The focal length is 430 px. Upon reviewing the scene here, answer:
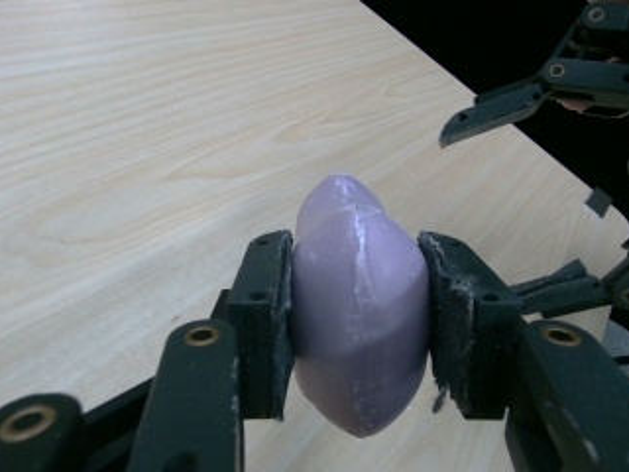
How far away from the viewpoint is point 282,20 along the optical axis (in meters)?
0.418

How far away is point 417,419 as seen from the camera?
21.1 cm

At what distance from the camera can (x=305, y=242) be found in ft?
0.303

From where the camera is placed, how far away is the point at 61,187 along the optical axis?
215 millimetres

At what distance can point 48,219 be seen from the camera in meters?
0.202

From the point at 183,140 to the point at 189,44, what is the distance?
114 millimetres

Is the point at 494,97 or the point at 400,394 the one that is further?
the point at 494,97

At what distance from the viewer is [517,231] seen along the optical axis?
13.80 inches

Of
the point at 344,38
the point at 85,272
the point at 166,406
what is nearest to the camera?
the point at 166,406

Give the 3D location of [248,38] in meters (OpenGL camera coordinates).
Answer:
(-0.057, 0.173, -0.373)

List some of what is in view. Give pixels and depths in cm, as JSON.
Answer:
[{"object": "pale purple soap bar", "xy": [358, 311], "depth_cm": 7.9}]

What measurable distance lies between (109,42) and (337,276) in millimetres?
298

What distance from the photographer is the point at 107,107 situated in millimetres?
260

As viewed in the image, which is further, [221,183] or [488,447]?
[221,183]

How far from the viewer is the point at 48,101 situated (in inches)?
9.69

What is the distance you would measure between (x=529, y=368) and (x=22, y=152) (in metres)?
0.247

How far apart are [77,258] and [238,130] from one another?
13.9 cm

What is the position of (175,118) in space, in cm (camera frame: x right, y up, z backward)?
(-8.9, 7.6, -27.6)
